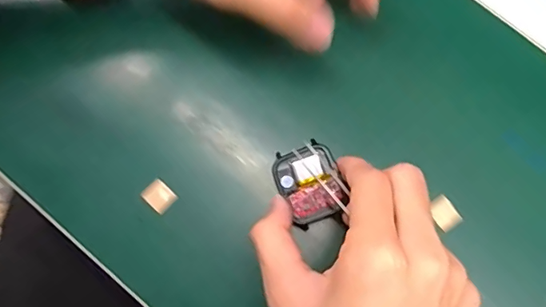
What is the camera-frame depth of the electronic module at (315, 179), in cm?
28.2
